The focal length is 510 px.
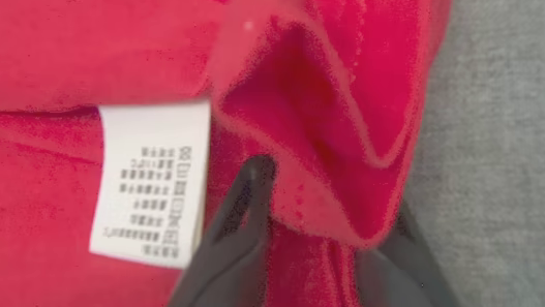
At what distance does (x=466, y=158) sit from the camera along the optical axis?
9.0cm

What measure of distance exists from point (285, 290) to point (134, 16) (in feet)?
0.196

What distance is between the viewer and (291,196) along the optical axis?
8.7 cm

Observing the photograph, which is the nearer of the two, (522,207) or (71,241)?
(522,207)

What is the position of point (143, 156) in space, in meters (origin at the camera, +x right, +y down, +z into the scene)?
(-0.025, 0.001, 0.101)

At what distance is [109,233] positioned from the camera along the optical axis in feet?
0.338

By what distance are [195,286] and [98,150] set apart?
4.5 centimetres

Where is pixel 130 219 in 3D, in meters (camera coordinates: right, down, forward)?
(-0.027, 0.013, 0.101)

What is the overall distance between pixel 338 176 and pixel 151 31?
0.046 meters

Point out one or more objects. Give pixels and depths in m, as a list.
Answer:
- white care label [151,184]: 0.100 m

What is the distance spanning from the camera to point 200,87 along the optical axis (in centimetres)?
9.5

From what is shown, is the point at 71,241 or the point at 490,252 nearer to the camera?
the point at 490,252

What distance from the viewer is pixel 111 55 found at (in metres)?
0.101

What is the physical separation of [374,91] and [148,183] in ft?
0.152

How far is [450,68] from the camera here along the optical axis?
0.093m

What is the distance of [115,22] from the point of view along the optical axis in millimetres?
102

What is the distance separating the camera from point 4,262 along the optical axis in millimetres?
112
